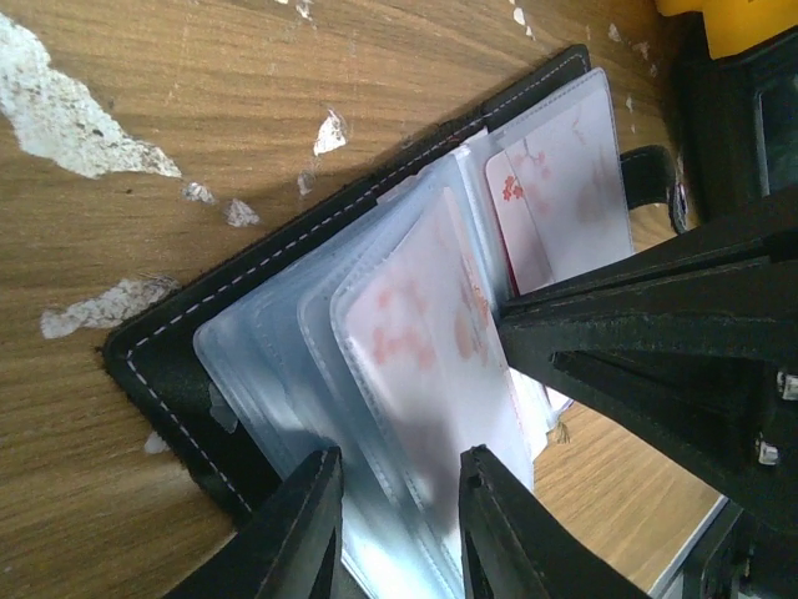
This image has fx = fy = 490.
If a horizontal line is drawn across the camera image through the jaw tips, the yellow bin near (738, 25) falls above it.
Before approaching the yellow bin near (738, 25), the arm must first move 10.9 cm right and 8.6 cm up.
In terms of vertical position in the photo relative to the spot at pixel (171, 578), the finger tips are further up.
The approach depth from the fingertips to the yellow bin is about 10.8 cm.
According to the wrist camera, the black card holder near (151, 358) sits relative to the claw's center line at 3.1 cm up.
